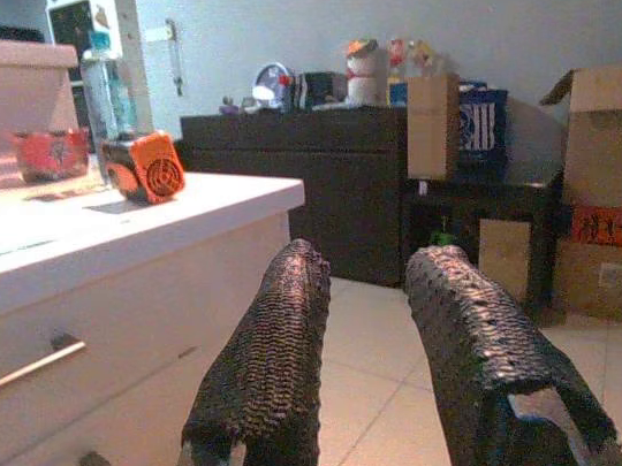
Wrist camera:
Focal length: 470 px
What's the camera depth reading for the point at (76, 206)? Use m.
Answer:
0.602
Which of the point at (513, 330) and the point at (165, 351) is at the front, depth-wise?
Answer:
point at (513, 330)
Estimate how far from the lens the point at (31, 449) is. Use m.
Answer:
0.413
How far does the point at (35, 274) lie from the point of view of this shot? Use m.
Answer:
0.394
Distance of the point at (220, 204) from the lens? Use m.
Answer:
0.566
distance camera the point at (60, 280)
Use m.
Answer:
0.411
